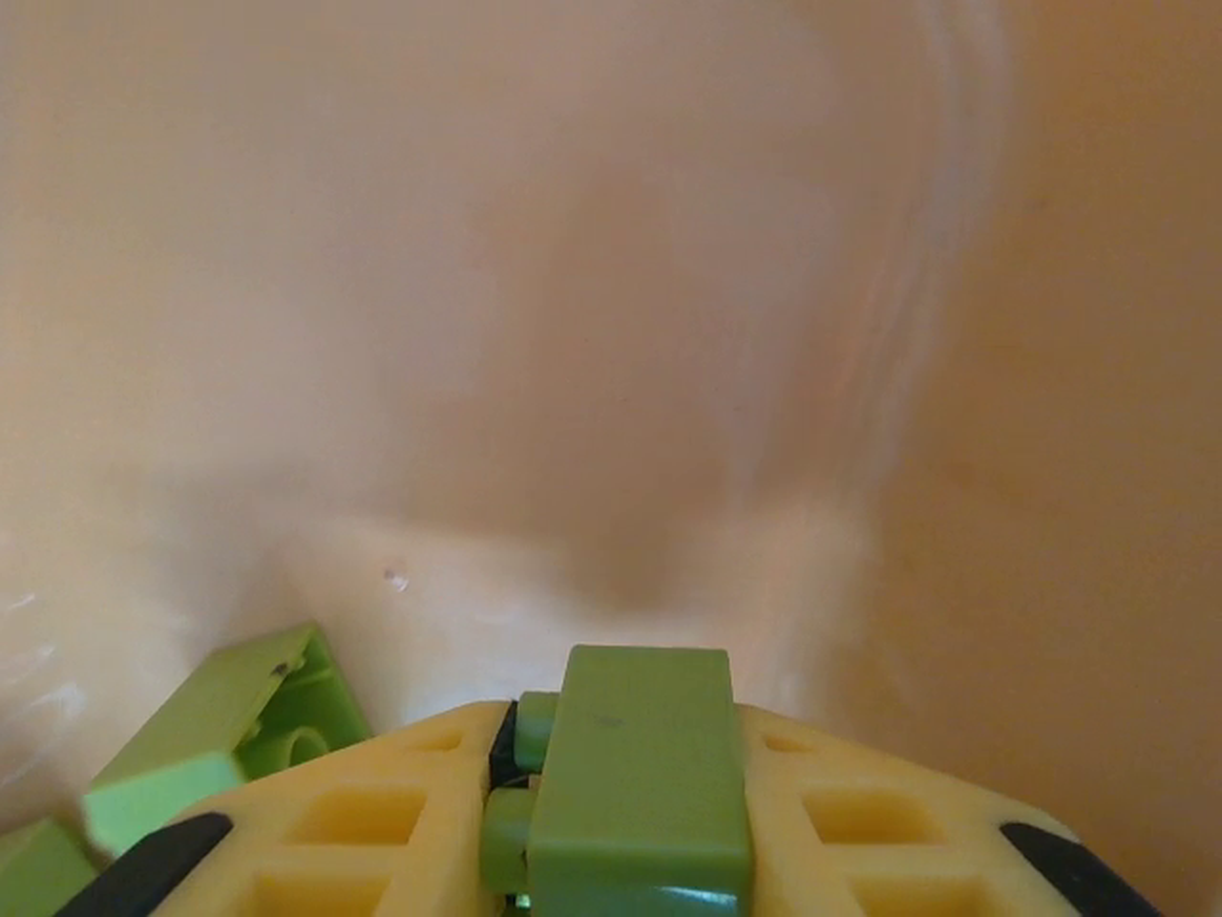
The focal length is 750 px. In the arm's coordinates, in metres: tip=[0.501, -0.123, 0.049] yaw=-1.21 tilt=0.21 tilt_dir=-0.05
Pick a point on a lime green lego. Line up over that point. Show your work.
Lime green lego: at (631, 793)
Where the gripper would land: (599, 642)
Offset right in the image ≈ 0.000 m
Offset up in the image ≈ 0.011 m (as if seen from straight overhead; perspective puts the point's pixel below the landing spot)
Image right, in the arm's axes = (cos(yaw), sin(yaw)) = (cos(-1.21), sin(-1.21)) = (0.353, -0.936)
Image up, in the arm's axes = (-sin(yaw), cos(yaw)) = (0.936, 0.353)
Move = offset right × image right + offset up × image up = 0.000 × (0.353, -0.936) + 0.011 × (0.936, 0.353) = (0.010, 0.004) m
Target = tip + move = (0.501, -0.123) + (0.010, 0.004) = (0.511, -0.119) m
Distance to move = √(0.010² + 0.004²) = 0.011 m
Lined up before the move (within 0.02 m)? 0.011 < 0.02, so yes
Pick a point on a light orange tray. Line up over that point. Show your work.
Light orange tray: at (573, 287)
Where the gripper would land: (599, 642)
Offset right in the image ≈ -0.002 m
Offset up in the image ≈ 0.054 m
Image right, in the arm's axes = (cos(yaw), sin(yaw)) = (cos(-1.21), sin(-1.21)) = (0.353, -0.936)
Image up, in the arm's axes = (-sin(yaw), cos(yaw)) = (0.936, 0.353)
Move = offset right × image right + offset up × image up = -0.002 × (0.353, -0.936) + 0.054 × (0.936, 0.353) = (0.050, 0.021) m
Target = tip + move = (0.501, -0.123) + (0.050, 0.021) = (0.551, -0.102) m
Distance to move = √(0.050² + 0.021²) = 0.054 m
Lined up before the move (within 0.02 m)? 0.054 ≥ 0.02, so no
